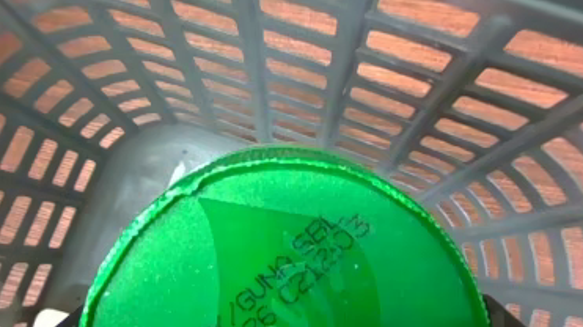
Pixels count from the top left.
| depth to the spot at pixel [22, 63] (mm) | 221 |
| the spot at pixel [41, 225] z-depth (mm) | 288 |
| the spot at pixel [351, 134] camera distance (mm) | 244 |
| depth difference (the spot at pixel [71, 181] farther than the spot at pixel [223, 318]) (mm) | 219 |
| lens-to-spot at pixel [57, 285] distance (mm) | 319 |
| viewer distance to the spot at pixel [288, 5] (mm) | 153 |
